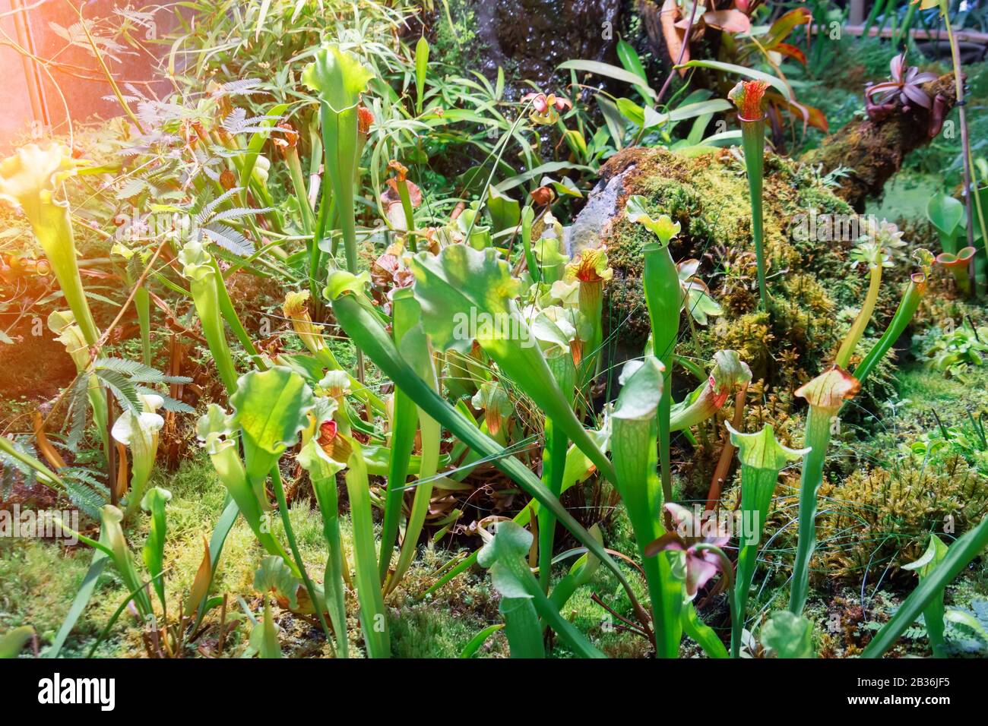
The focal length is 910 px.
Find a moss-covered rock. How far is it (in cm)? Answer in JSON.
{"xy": [731, 261], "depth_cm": 155.6}
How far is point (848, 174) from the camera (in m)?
1.945
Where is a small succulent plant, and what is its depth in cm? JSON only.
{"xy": [902, 86], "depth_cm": 191.5}
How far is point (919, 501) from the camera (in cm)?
119.5
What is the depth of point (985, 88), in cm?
267.0
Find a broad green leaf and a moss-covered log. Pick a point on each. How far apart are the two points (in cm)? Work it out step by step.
Broad green leaf: at (454, 419), depth ≈ 96.4 cm
Moss-covered log: at (881, 144), depth ≈ 194.3 cm
Difference in the image plane ≈ 101.6 cm
Depth difference = 194.3 - 96.4 = 97.9 cm
Total distance = √(difference in the image plane² + depth difference²) = √(101.6² + 97.9²) = 141.1 cm
